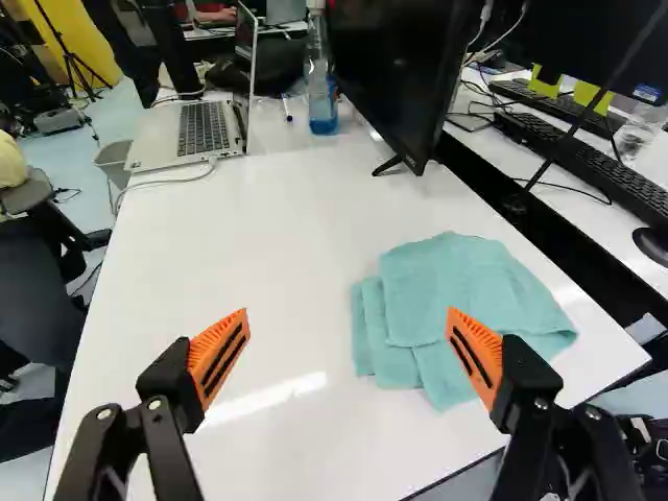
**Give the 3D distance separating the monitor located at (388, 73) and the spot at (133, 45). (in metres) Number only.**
1.194

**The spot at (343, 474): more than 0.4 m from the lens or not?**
no

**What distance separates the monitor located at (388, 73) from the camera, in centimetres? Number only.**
42.0

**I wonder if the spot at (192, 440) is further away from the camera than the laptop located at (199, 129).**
no

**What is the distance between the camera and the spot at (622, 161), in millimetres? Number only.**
511

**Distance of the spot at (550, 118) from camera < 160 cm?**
yes

